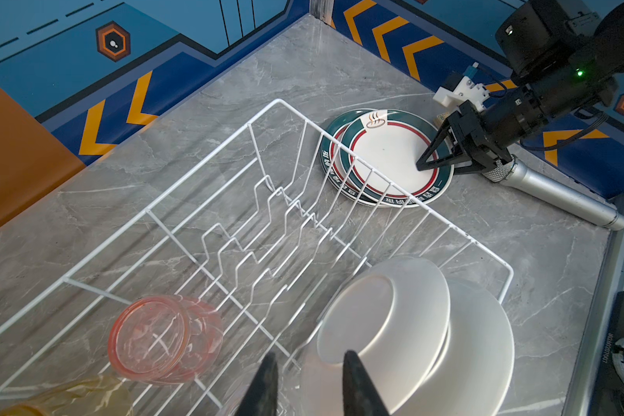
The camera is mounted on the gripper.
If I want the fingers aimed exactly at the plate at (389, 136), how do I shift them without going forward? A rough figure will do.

141 mm to the right and 1 mm up

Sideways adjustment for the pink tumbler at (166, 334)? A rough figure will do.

122 mm to the left

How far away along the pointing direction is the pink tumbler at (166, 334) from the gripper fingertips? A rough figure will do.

98 mm

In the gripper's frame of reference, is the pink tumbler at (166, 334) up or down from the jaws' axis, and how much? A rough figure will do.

96 mm down

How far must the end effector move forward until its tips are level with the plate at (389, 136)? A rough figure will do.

402 mm

